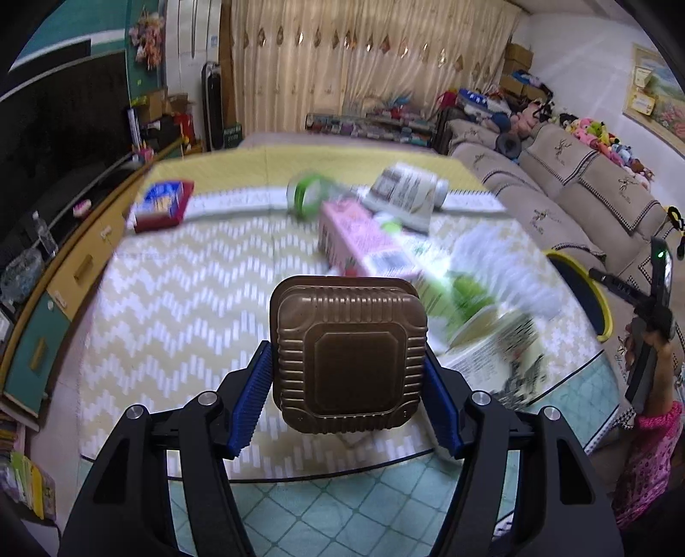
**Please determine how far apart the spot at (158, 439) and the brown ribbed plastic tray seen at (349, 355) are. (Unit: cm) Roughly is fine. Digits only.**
8

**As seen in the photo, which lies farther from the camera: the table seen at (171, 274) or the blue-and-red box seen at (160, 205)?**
blue-and-red box

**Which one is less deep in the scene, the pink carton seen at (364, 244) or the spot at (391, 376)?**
spot at (391, 376)

